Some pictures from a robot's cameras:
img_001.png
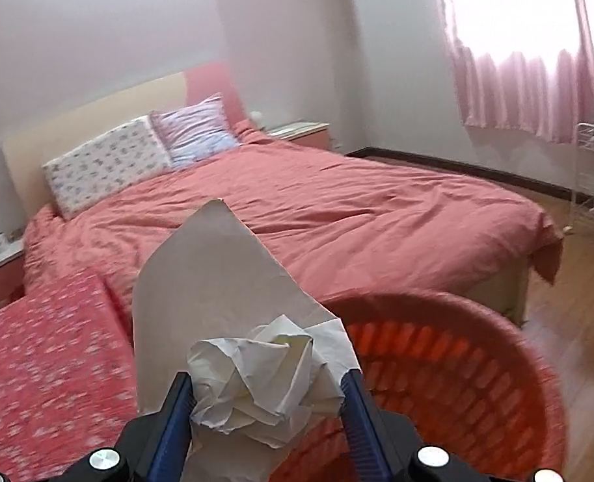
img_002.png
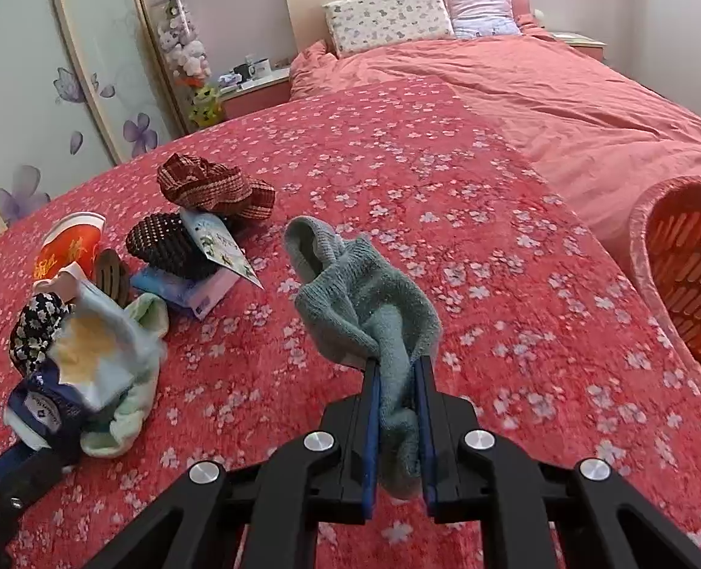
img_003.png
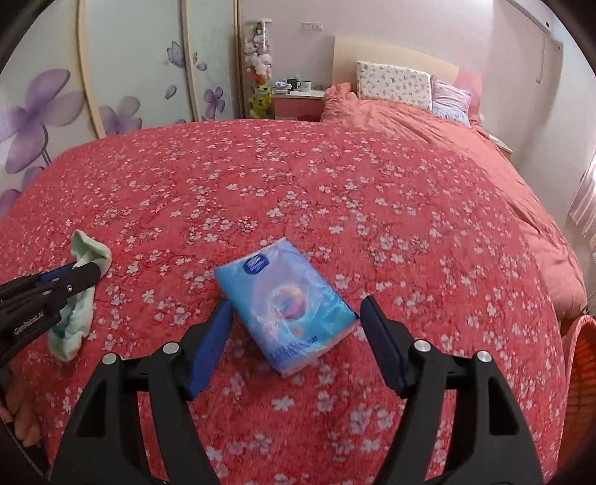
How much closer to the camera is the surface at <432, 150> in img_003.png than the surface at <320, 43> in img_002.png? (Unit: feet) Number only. 4.7
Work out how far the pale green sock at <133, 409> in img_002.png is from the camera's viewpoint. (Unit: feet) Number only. 0.5
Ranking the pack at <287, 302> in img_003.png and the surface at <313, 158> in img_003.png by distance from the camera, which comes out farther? surface at <313, 158> in img_003.png
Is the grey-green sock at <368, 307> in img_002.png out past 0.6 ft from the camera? No.
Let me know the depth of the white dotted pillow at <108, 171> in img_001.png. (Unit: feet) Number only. 6.4
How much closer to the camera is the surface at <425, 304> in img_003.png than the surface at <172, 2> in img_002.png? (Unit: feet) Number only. 4.4
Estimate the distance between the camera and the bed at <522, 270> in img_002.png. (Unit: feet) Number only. 0.6
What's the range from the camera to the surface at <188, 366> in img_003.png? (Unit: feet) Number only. 0.2
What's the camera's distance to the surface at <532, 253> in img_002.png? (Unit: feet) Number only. 0.6
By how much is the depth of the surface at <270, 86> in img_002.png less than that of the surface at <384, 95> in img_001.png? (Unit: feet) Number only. 3.7
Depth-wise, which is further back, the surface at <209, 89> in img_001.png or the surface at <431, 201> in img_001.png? surface at <209, 89> in img_001.png
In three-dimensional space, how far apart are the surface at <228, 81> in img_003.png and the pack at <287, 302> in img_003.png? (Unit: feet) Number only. 6.9
